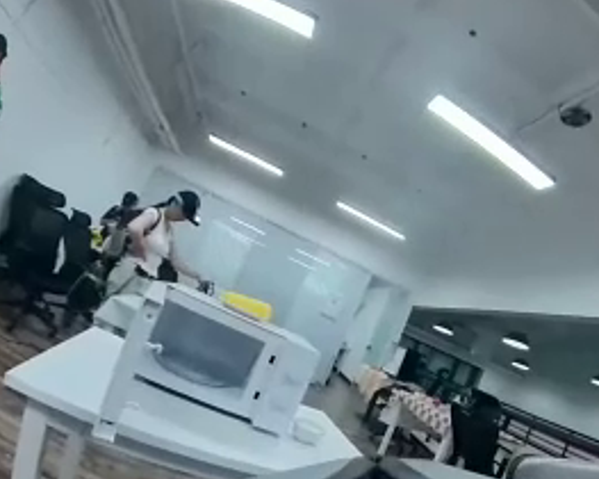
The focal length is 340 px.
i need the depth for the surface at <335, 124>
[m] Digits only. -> 5.19
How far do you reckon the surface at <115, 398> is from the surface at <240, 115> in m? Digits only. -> 6.14
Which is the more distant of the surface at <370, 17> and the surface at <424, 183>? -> surface at <424, 183>
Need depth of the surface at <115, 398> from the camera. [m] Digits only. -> 0.49
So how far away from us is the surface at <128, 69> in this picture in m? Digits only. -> 4.28
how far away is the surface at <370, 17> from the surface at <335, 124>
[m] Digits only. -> 2.22
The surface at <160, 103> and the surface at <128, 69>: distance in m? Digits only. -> 1.08
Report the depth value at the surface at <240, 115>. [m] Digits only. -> 6.08
